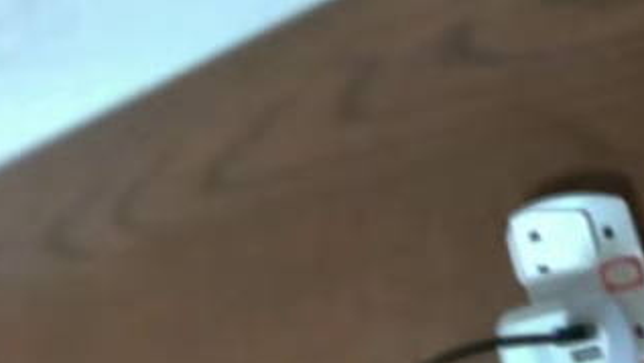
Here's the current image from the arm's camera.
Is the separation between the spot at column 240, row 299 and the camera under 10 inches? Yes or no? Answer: No
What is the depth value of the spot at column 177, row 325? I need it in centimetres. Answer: 54.3
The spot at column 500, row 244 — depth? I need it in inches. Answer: 15.8
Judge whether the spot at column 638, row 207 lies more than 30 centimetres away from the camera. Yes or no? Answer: Yes
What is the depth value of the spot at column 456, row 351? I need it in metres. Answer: 0.405
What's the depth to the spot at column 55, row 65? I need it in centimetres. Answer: 55.9
